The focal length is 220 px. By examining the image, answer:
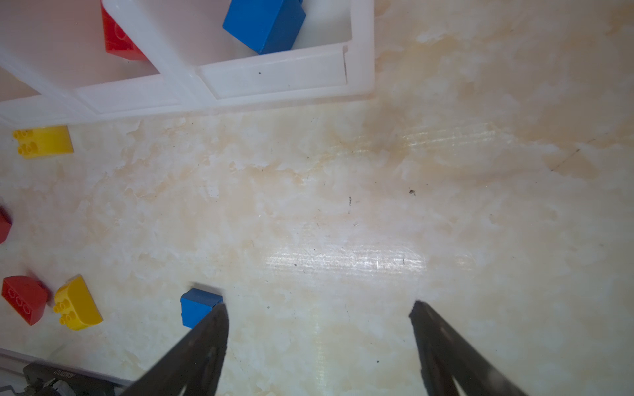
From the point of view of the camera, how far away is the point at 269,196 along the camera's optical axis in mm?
194

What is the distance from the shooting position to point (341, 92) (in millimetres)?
134

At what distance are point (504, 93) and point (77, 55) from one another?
31.2 cm

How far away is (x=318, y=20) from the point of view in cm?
15.6

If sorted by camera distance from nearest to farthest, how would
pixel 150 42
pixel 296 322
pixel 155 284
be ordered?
pixel 150 42, pixel 296 322, pixel 155 284

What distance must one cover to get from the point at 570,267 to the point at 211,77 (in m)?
0.256

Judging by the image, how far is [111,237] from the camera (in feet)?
0.858

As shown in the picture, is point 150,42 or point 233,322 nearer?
point 150,42

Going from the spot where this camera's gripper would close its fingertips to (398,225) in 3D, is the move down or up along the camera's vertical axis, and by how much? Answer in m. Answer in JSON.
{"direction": "up", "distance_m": 0.025}

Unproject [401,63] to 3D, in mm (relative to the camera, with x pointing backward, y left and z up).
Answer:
(-149, -54, 79)

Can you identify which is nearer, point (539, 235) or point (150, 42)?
point (150, 42)

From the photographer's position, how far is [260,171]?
19.2 cm

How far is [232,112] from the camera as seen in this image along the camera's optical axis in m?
0.189

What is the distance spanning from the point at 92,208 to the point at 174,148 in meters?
0.149

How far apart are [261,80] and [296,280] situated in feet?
0.508

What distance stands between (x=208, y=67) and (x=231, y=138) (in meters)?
0.065

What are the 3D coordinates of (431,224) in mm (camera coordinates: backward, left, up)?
(-161, -81, -24)

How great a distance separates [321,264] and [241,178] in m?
0.100

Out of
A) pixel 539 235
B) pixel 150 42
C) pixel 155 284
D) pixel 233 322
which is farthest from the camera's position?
pixel 155 284

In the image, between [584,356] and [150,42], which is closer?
[150,42]

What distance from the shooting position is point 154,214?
0.773 ft

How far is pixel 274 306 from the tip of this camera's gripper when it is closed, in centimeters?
13.7

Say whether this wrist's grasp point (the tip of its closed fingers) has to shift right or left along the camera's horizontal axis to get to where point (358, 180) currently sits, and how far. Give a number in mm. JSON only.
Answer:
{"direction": "right", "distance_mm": 30}

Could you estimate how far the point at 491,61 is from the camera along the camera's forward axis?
0.136 meters

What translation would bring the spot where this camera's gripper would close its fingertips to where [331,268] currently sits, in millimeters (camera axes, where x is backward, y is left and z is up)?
(-95, -11, -12)

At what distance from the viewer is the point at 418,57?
146mm

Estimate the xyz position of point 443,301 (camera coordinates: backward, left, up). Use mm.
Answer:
(-169, -94, -80)
